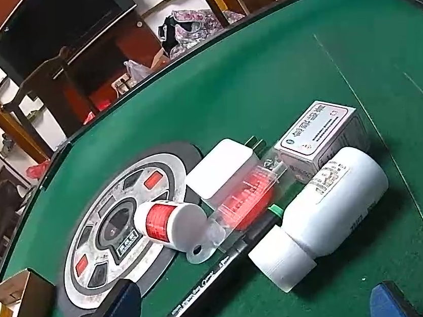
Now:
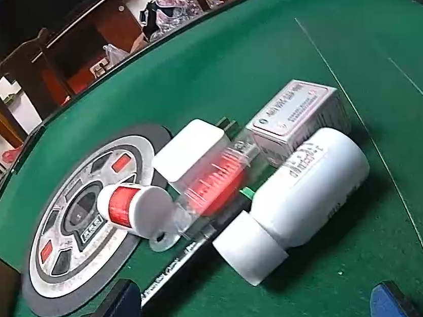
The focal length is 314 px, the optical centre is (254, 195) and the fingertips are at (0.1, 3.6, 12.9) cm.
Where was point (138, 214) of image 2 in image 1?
[176, 229]
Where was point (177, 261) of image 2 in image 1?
[212, 273]
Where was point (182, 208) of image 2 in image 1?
[217, 223]
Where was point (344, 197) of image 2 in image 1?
[366, 210]
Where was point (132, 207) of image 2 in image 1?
[170, 223]
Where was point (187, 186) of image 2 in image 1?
[220, 202]
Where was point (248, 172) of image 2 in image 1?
[277, 189]
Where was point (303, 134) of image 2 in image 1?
[327, 153]
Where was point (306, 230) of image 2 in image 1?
[332, 241]
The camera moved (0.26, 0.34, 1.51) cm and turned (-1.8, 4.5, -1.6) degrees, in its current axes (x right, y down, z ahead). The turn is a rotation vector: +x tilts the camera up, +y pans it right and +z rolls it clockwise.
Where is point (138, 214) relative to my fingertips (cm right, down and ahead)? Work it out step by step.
Match in image 1: (176, 229)
Lens distortion: too large to triangulate
Depth by eye ≈ 18.1 cm
Right of the camera ≈ -7.0 cm
Down from the camera ≈ 1.1 cm
Offset = (right, down, depth) - fingertips = (-7.0, 1.1, 18.1) - (0.1, 3.6, 12.9) = (-7.1, -2.5, 5.2) cm
Between the fingers? no
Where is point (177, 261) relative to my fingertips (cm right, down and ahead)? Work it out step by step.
Match in image 1: (212, 273)
Lens distortion: too large to triangulate
Depth by eye ≈ 16.4 cm
Right of the camera ≈ -4.2 cm
Down from the camera ≈ 3.6 cm
Offset = (right, down, depth) - fingertips = (-4.2, 3.6, 16.4) - (0.1, 3.6, 12.9) = (-4.3, 0.0, 3.5) cm
Between the fingers? no
